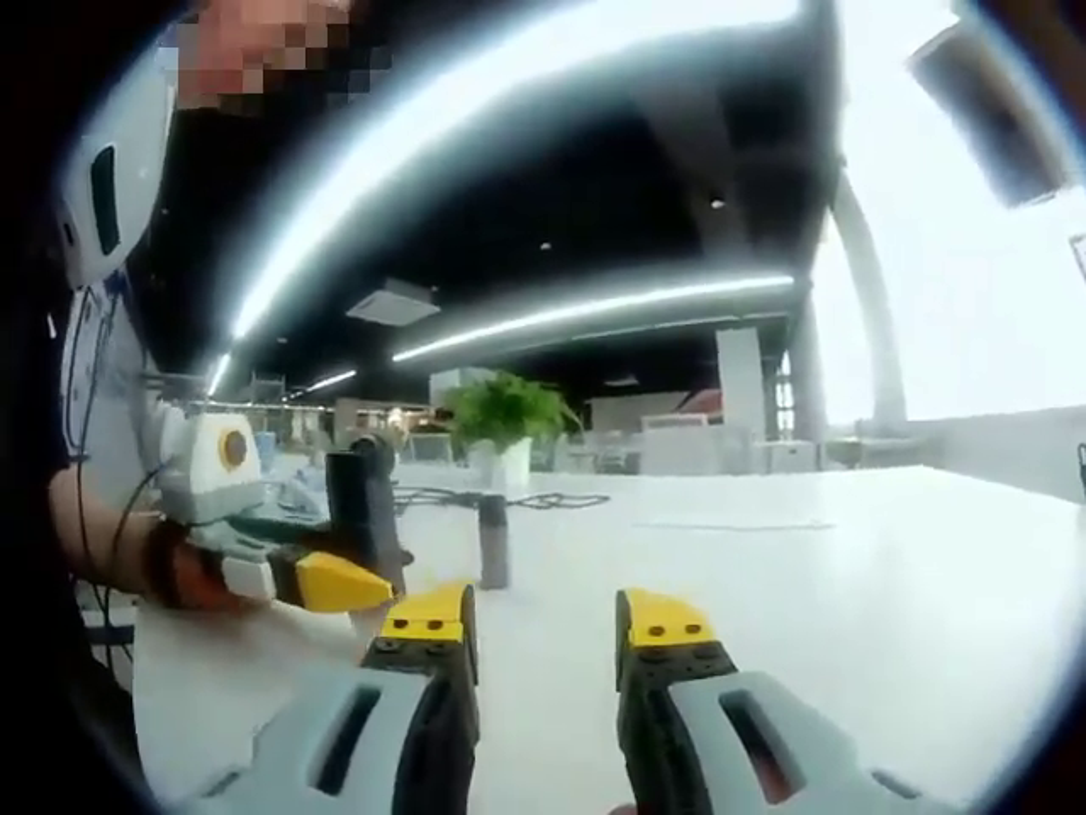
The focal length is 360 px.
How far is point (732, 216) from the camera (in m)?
2.442
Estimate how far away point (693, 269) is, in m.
3.347
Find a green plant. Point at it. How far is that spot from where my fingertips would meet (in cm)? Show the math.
Where the fingertips would meet: at (589, 566), depth ≈ 12.8 cm
Green plant: at (506, 408), depth ≈ 91.4 cm
Forward = object depth - fingertip depth = 91.4 - 12.8 = 78.6 cm
Right of the fingertips ≈ -14.7 cm
Down from the fingertips ≈ -8.3 cm
Straight-line distance = √(forward² + right² + down²) = √(78.6² + (-14.7)² + (-8.3)²) = 80.4 cm
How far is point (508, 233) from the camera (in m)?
2.829
